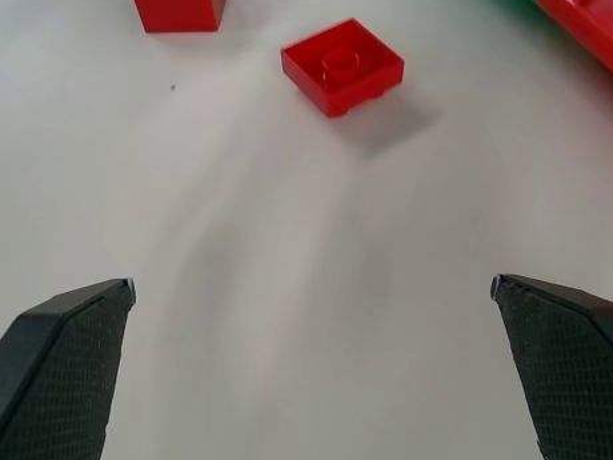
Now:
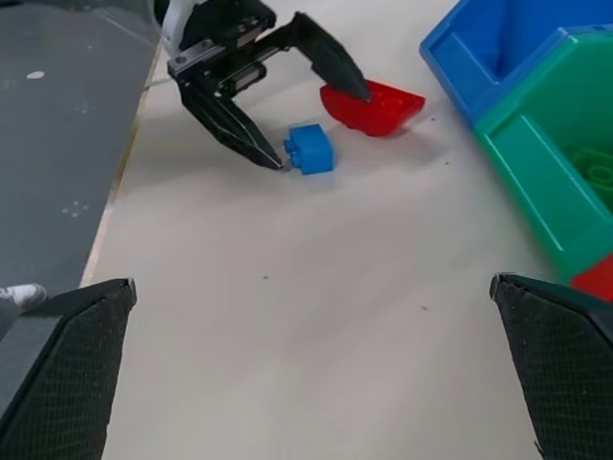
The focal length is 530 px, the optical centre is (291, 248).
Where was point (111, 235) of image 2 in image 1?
out of view
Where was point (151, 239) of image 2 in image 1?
[8, 88]
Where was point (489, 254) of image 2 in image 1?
[416, 3]
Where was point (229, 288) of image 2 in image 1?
[125, 117]
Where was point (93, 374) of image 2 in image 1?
on the gripper
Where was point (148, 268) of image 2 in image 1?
[16, 122]
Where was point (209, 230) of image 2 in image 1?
[79, 59]
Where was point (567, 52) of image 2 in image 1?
out of view
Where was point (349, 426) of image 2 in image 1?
[313, 223]
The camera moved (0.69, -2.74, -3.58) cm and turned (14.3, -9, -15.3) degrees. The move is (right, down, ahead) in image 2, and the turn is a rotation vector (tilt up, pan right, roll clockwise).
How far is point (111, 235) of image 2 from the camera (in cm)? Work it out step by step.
Same point in image 1: out of view, so can't triangulate
Depth ~ 27.9 cm
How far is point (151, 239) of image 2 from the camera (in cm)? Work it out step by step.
Same point in image 1: (8, 88)
Lens distortion: small
With the camera's turn undone = (8, 88) rotated by (-14.3, 9, 15.3) degrees = (147, 179)
Parallax in y = 179 - 239 = -60 px
Pixels from centre = 179 - 248 = -69 px
Depth = (focal length * move down - pixels from centre * move ahead) / parallax = (530 * (-2.74) - (-69) * (-3.58)) / (-60) = (-1452.2 - 247.02) / (-60) = -1699.22 / (-60) = 28.3 cm
